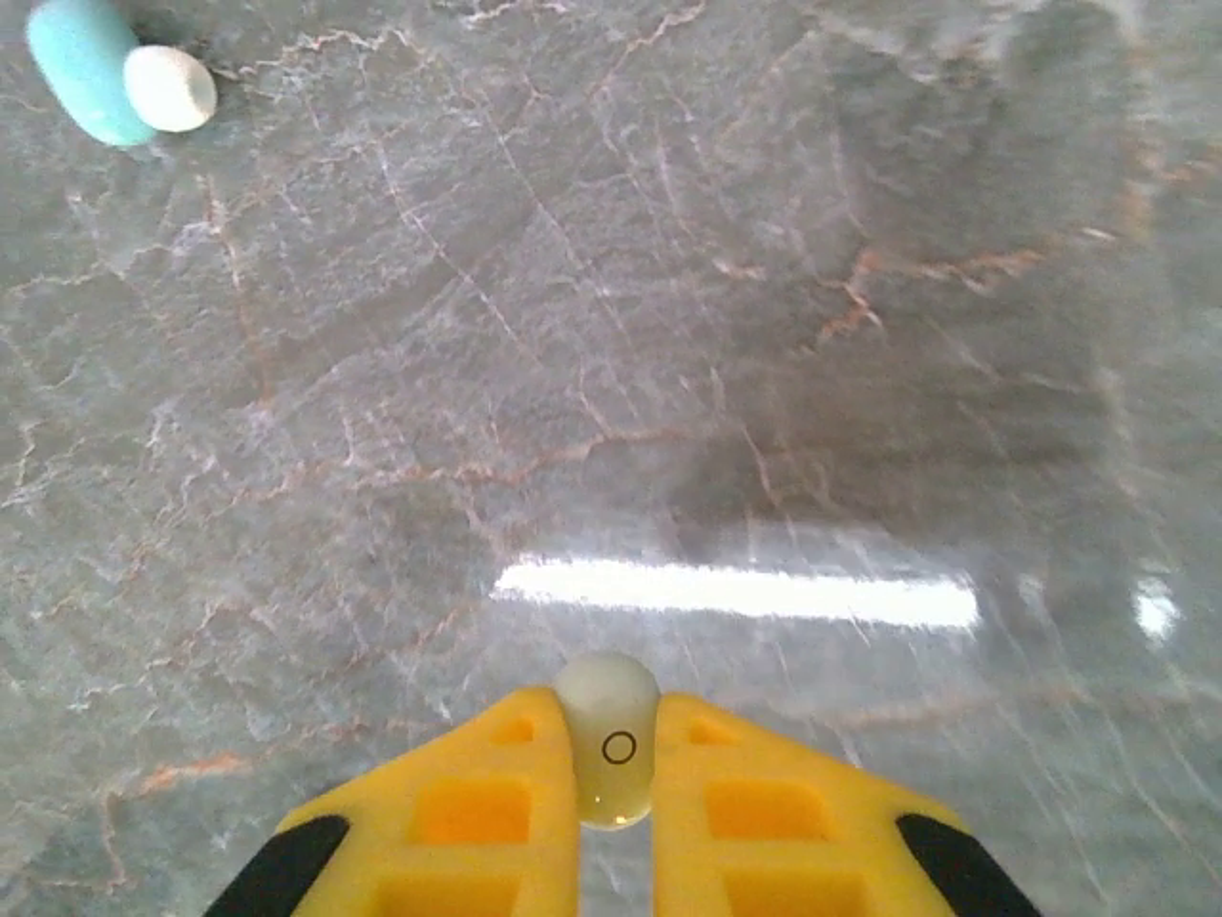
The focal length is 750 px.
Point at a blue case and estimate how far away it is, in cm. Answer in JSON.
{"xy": [83, 39], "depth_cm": 11.1}
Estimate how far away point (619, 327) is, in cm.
11.1
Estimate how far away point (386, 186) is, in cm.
11.6
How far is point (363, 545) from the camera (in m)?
0.147
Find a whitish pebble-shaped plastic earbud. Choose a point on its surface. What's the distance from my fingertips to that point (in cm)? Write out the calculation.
Where the fingertips would meet: pixel (621, 733), depth ≈ 9.3 cm
Whitish pebble-shaped plastic earbud: pixel (608, 696), depth ≈ 8.8 cm
Forward = object depth - fingertip depth = 8.8 - 9.3 = -0.5 cm
Right of the fingertips ≈ -0.2 cm
Down from the fingertips ≈ -0.6 cm
Straight-line distance = √(forward² + right² + down²) = √((-0.5)² + (-0.2)² + (-0.6)²) = 0.8 cm
